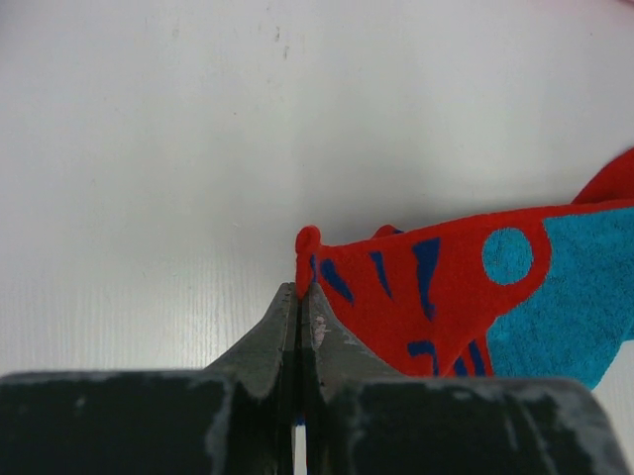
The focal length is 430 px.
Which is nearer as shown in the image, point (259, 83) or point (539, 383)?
point (539, 383)

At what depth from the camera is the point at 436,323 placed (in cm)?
30.8

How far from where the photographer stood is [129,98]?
0.325 meters

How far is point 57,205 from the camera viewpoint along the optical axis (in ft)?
1.029

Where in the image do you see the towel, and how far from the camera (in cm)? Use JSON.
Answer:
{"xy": [475, 287], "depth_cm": 31.6}

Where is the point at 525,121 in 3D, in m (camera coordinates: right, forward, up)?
(0.167, 0.347, 0.094)

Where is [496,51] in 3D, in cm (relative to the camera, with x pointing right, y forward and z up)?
(14.6, 35.0, 15.1)

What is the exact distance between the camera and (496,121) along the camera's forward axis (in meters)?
0.345

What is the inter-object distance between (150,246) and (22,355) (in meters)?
0.120

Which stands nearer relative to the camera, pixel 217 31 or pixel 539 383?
pixel 539 383

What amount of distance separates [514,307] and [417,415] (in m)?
0.322

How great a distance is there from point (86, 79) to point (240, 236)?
17.0cm

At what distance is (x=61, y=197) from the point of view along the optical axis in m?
0.314

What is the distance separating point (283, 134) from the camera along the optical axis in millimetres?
331

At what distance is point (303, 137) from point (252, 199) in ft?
0.207

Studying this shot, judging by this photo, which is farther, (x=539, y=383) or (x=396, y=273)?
(x=396, y=273)

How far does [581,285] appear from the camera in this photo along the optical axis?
0.324 m

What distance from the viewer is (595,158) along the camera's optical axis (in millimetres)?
348
